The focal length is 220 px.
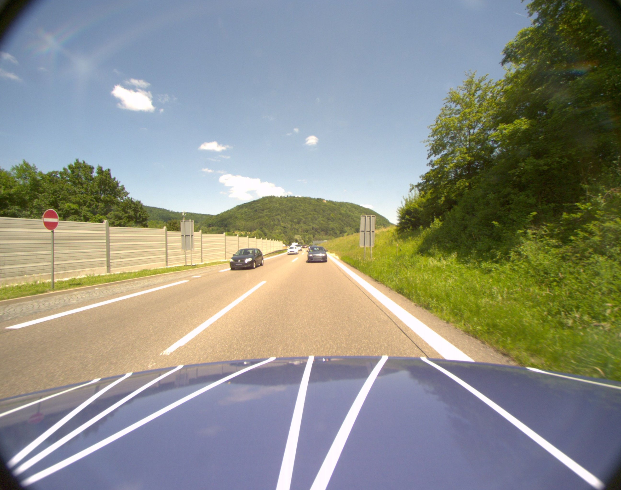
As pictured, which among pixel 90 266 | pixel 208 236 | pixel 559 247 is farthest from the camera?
pixel 208 236

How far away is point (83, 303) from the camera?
715cm

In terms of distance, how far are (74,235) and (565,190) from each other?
21.6 m

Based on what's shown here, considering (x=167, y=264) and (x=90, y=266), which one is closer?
(x=90, y=266)

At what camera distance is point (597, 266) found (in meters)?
4.95

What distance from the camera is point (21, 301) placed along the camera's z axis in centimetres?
676

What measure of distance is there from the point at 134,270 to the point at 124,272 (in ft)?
2.02

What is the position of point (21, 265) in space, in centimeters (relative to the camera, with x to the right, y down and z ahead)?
(-1225, 77, 920)

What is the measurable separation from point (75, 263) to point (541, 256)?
64.2 ft

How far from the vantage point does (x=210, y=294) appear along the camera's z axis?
309 inches

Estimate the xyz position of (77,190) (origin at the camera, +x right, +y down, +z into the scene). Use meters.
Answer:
(-35.07, -8.54, 32.69)

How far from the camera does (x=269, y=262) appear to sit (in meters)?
22.4

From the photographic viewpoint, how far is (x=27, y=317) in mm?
5688

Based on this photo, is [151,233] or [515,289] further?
[151,233]

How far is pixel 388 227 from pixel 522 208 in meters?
32.3

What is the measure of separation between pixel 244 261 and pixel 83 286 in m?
7.41

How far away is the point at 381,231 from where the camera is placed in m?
43.0

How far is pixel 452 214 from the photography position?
1509 cm

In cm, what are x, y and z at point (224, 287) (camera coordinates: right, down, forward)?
(-360, 166, 903)

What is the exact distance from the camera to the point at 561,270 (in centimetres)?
555

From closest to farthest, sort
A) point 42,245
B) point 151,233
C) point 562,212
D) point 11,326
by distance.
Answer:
point 11,326 < point 562,212 < point 42,245 < point 151,233

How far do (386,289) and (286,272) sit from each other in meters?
6.85

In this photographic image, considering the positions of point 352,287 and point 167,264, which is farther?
point 167,264
